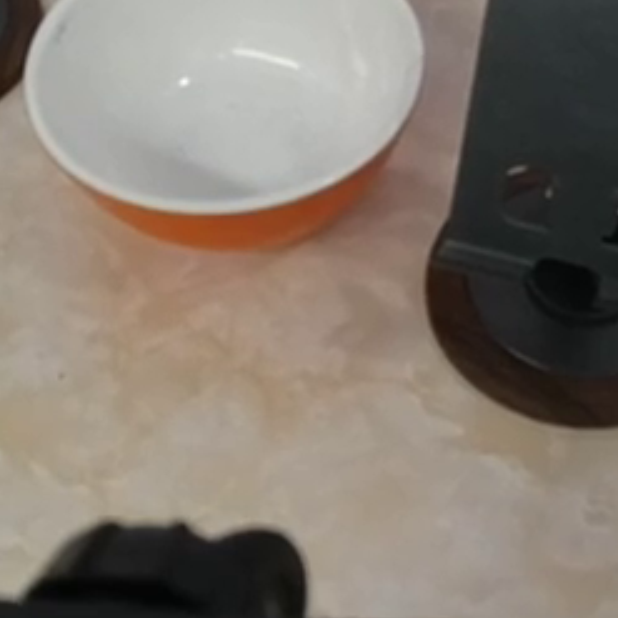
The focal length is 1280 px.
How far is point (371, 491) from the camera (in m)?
0.344
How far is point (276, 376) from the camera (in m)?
0.367
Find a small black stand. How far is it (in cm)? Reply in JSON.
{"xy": [589, 201], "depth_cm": 32.5}
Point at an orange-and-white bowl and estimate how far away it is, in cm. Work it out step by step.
Position in the image: (221, 81)
Edges: (26, 87), (419, 87)
Apparent size = 419 − 26 = 393 px
Actual size ≈ 11.5 cm
Depth = focal length × actual size / apparent size = 1280 × 11.5 / 393 = 37.5 cm
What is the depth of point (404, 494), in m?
0.344
